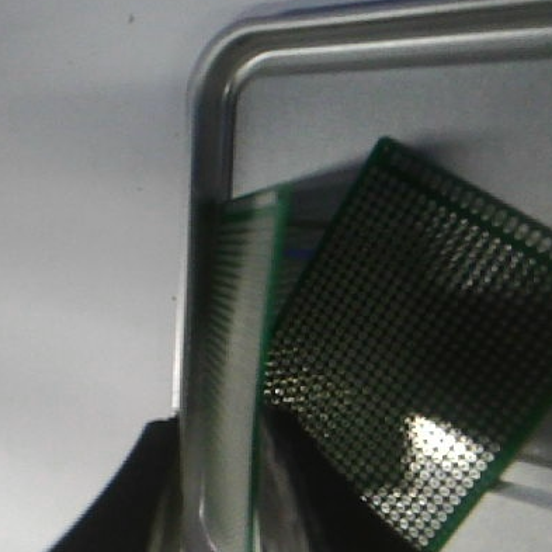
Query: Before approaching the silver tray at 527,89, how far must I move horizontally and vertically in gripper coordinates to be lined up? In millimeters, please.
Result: right by 59 mm, up by 57 mm
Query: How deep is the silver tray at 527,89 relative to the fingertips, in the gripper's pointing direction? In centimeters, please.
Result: 4.3 cm
